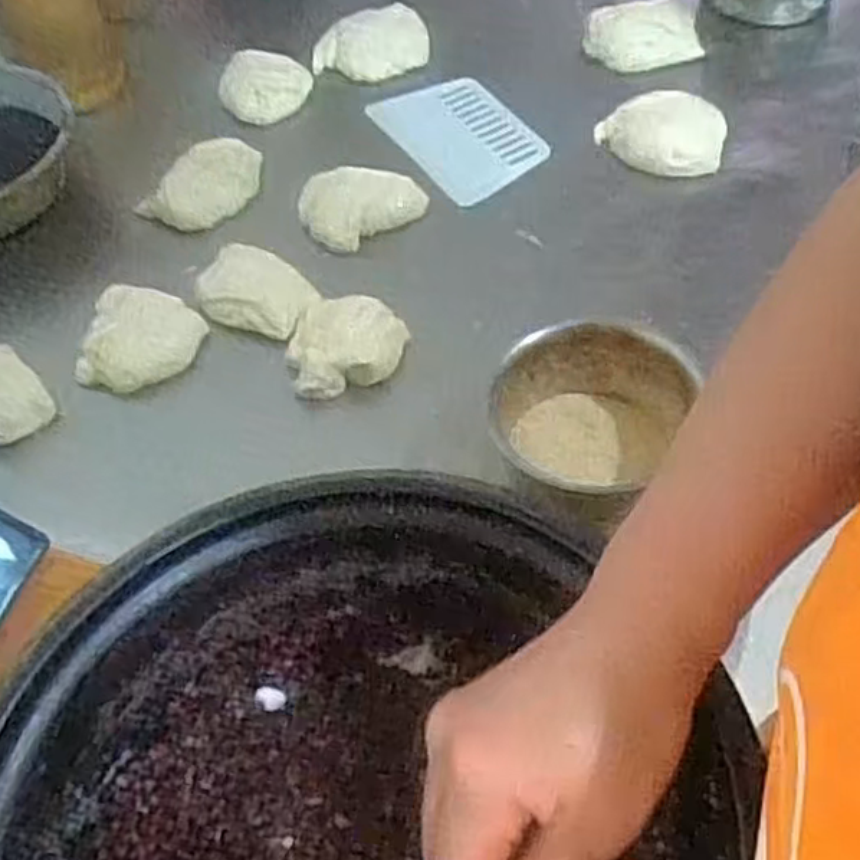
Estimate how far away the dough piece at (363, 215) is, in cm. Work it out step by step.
Edges: (298, 208), (428, 208)
Actual size ≈ 9.8 cm
Apparent size = 428 − 298 = 130 px
Focal length ≈ 960 px
Depth = focal length × actual size / apparent size = 960 × 9.8 / 130 = 72.4 cm
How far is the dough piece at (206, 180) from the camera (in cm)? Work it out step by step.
Edges: (245, 142), (171, 228)
Actual size ≈ 8.7 cm
Apparent size = √((245 − 171)² + (228 − 142)²) = 113 px
Depth = focal length × actual size / apparent size = 960 × 8.7 / 113 = 73.9 cm
